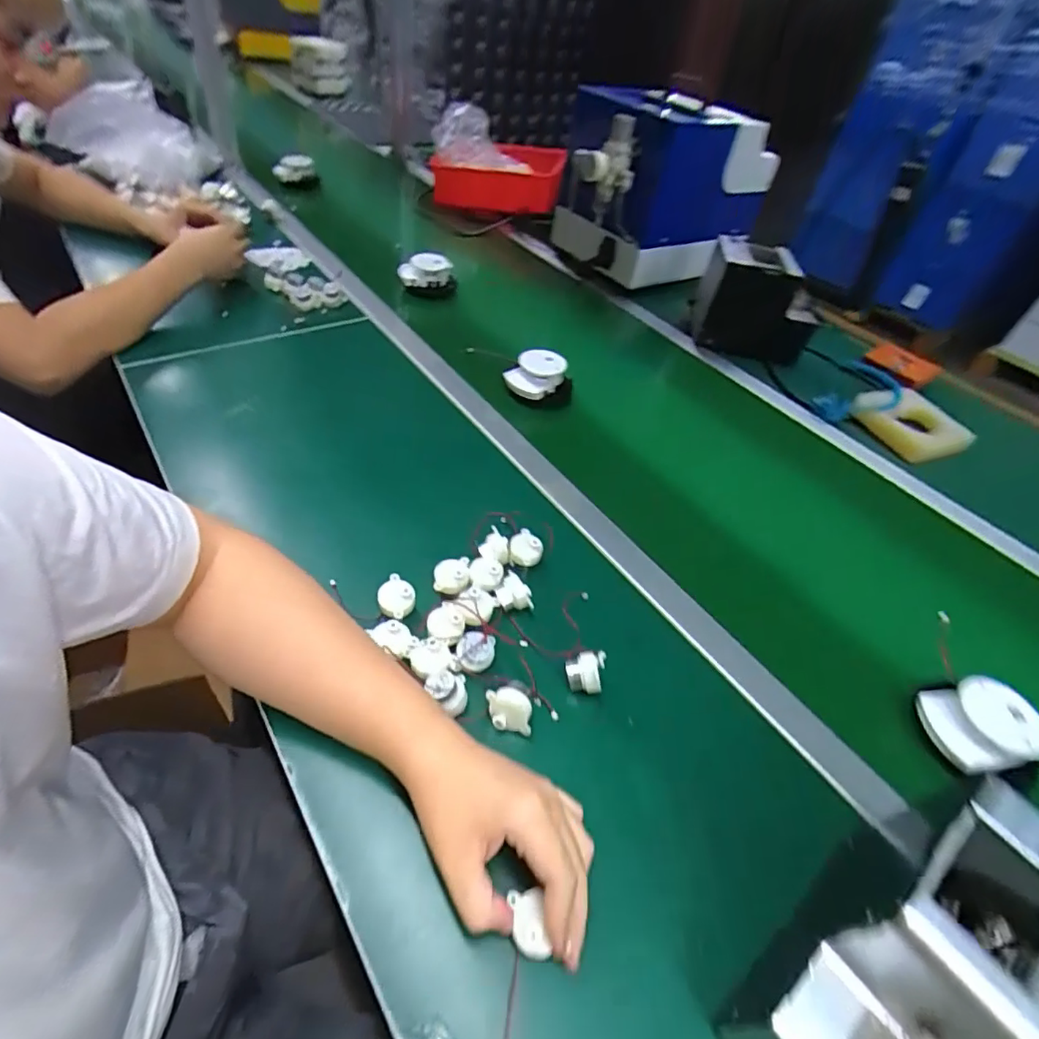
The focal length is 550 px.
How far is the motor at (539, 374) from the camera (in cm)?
76.1
